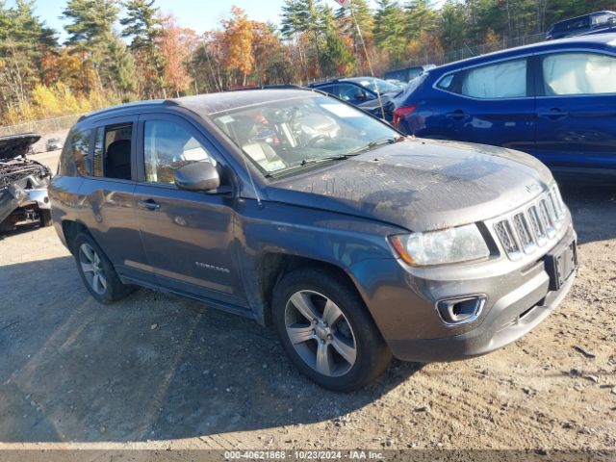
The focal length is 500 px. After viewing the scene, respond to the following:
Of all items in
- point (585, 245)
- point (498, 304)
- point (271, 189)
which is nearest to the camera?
point (498, 304)

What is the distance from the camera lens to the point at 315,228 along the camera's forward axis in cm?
284

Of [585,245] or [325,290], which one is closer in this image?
[325,290]

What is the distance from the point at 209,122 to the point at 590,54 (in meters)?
4.39

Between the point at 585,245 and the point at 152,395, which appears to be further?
the point at 585,245

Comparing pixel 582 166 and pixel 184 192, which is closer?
pixel 184 192

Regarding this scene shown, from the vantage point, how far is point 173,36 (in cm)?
7006

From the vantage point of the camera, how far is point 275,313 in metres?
3.26

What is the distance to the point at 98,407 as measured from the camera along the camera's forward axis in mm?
3441

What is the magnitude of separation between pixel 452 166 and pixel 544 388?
1.42 meters

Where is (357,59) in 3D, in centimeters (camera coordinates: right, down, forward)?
(662, -2294, 6694)

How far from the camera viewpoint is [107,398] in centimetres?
352

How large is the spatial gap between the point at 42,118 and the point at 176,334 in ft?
180

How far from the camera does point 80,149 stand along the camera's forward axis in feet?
16.6

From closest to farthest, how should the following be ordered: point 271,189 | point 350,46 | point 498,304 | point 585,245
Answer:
point 498,304 → point 271,189 → point 585,245 → point 350,46

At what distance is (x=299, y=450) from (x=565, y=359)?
1713mm

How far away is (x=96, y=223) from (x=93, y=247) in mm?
393

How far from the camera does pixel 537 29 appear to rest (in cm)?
4938

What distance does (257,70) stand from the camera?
76.9m

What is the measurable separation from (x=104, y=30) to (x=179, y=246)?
66.5m

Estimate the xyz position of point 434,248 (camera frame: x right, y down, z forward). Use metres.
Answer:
(0.65, 0.09, 2.57)

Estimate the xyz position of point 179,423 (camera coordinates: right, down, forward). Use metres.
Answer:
(-0.80, 1.20, 3.12)

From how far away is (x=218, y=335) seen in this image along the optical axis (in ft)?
13.5
